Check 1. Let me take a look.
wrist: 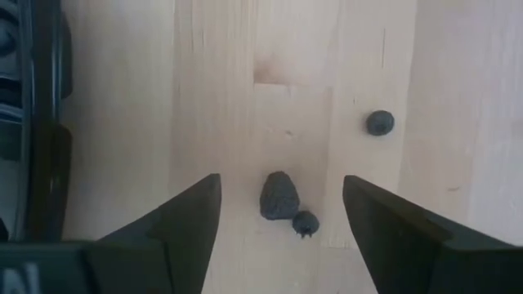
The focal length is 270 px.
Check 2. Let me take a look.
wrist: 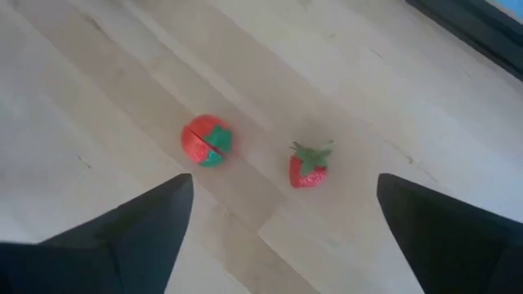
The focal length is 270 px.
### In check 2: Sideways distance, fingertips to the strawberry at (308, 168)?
1.1 inches right.

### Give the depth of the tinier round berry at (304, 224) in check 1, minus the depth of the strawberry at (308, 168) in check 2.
-2.2 inches.

